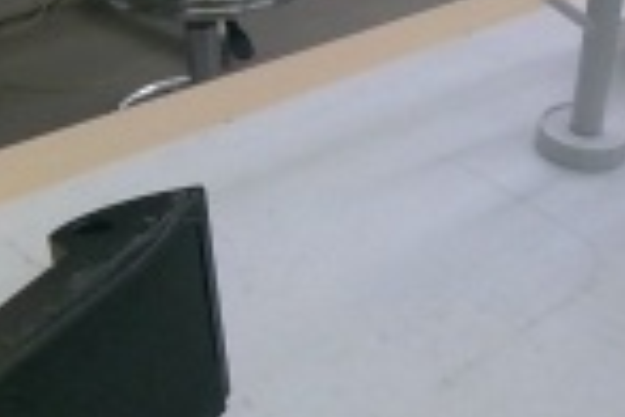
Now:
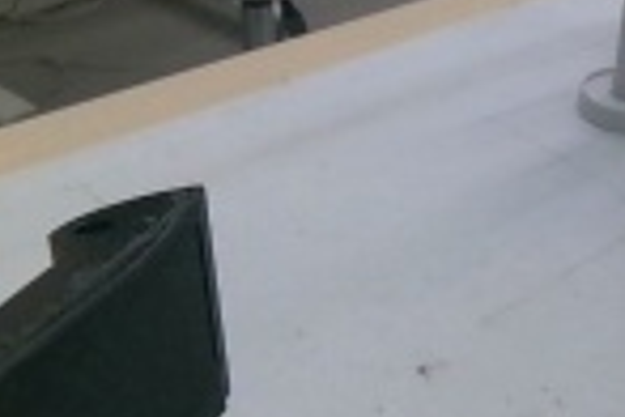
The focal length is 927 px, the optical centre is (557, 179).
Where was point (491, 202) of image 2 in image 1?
[447, 249]
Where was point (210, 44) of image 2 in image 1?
[152, 63]
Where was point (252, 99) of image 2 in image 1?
[193, 141]
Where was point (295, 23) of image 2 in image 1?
[242, 46]
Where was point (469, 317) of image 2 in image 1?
[427, 377]
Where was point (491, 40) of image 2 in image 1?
[444, 72]
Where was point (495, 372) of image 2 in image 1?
out of view
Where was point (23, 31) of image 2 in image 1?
out of view
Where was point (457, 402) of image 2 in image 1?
out of view
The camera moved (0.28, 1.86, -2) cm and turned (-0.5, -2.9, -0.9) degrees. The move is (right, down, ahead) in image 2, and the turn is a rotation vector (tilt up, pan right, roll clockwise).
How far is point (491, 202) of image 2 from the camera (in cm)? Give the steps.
Same point in image 1: (447, 249)
Lens distortion: small
Corrected for the turn = (447, 249) rotated by (0.5, 2.9, 0.9) degrees = (493, 239)
Shift in y = 239 - 202 = 37 px
Pixels from centre = 239 - 179 = 60 px
Depth = (focal length · move down - pixels from centre · move ahead) / shift = (927 · 1.86 - 60 · (-2)) / 37 = (1724.22 - (-120)) / 37 = 1844.22 / 37 = 49.8 cm
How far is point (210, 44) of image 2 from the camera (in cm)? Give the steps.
Same point in image 1: (152, 63)
Lens distortion: small
Corrected for the turn = (152, 63) rotated by (0.5, 2.9, 0.9) degrees = (208, 51)
Shift in y = 51 - 44 = 7 px, too small to triangulate
Depth by eye ≈ 197.1 cm
